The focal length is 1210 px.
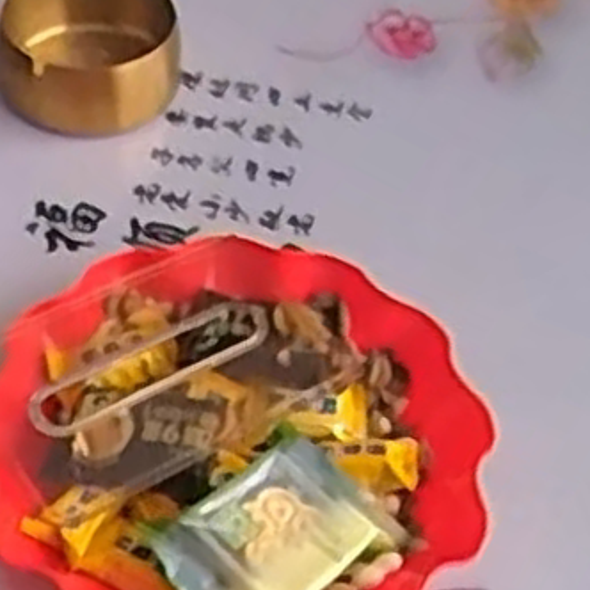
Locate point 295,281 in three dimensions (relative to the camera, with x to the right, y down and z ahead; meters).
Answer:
(0.000, -0.007, 0.626)

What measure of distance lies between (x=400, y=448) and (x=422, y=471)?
0.015 metres

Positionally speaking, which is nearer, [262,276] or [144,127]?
[262,276]

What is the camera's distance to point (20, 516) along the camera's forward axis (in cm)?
53.4

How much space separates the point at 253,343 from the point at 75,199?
0.571 feet

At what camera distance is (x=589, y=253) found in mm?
753

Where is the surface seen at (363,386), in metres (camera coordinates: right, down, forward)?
(0.034, 0.046, 0.608)

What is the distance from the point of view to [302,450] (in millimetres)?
568

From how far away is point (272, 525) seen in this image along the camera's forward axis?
54.2 centimetres

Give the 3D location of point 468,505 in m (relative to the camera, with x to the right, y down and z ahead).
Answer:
(0.079, 0.096, 0.561)

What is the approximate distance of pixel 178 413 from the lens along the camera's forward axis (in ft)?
1.831

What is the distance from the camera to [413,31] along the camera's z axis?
0.844 meters

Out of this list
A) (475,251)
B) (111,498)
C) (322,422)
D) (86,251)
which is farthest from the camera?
(475,251)

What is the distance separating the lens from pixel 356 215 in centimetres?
78.4

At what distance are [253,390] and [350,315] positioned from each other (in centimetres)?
6.7

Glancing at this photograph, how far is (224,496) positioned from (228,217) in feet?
0.721

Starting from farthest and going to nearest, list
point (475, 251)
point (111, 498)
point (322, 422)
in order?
point (475, 251) > point (322, 422) > point (111, 498)

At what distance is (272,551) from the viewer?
534mm

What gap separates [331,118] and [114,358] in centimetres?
26.4

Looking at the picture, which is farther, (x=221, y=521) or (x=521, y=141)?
(x=521, y=141)

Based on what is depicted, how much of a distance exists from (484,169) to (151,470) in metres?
0.360

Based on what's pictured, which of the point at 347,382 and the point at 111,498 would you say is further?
the point at 347,382

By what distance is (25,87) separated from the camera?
2.428 feet
